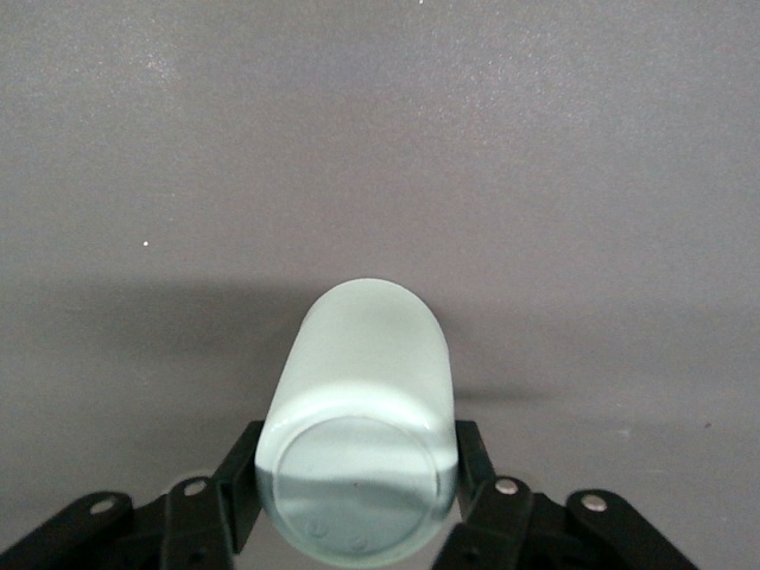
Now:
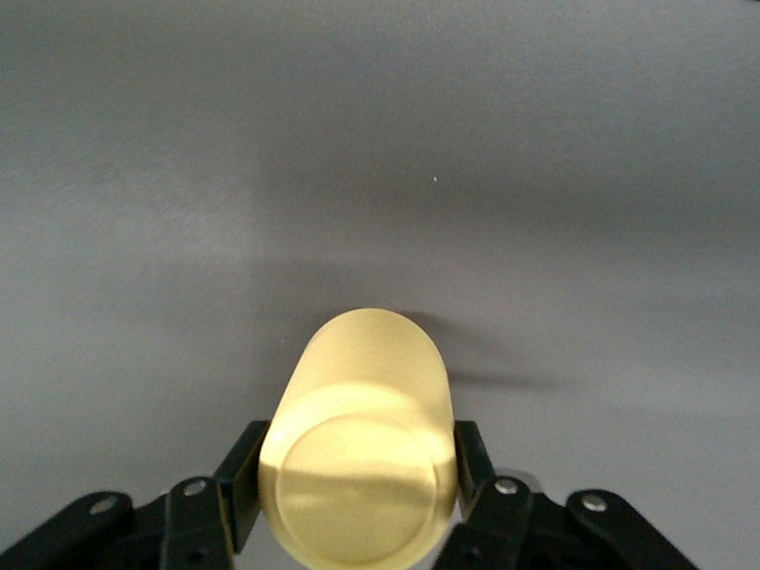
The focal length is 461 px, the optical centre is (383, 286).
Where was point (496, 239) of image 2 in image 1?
out of view
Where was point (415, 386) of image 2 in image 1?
moved
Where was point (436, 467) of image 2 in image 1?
moved
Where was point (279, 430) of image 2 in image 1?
moved
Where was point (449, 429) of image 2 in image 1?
moved
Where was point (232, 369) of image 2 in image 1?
out of view
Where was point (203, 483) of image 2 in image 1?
on the gripper
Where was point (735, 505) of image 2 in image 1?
out of view
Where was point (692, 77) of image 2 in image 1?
out of view
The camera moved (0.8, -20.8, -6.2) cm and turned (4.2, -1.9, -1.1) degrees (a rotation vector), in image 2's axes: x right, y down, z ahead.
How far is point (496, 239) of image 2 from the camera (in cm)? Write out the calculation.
Match in image 1: out of view, so can't triangulate
Estimated depth ≈ 22.4 cm
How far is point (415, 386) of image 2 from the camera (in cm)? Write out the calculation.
Match in image 1: it moved, so can't triangulate
Estimated depth ≈ 13.1 cm
